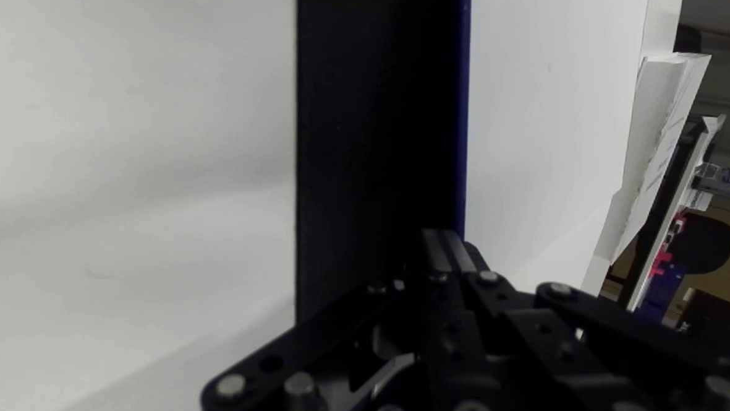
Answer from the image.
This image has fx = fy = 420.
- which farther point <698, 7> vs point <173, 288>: Point <698, 7>
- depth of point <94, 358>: 109 mm
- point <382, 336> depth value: 118 mm
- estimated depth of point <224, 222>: 124 mm
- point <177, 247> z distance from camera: 116 mm
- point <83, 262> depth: 99 mm
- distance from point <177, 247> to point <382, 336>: 62 mm
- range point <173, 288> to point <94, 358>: 25 mm
